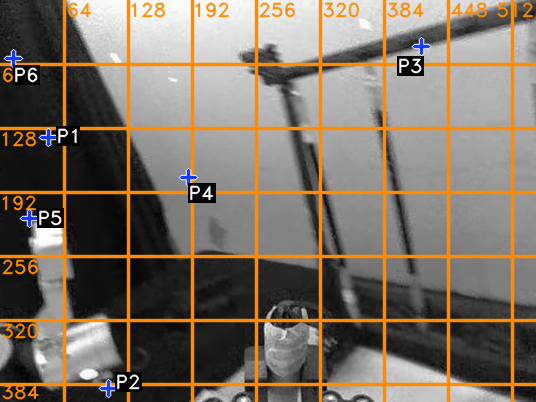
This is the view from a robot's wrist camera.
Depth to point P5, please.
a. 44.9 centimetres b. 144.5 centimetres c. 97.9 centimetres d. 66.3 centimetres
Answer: c
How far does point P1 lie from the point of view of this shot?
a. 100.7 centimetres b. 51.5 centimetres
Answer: a
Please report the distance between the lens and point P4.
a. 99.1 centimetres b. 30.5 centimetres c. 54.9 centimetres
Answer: a
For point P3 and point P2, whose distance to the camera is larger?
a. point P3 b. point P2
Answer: b
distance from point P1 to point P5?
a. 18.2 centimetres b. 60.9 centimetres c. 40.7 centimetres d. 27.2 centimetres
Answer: a
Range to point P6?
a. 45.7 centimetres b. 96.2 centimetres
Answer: b
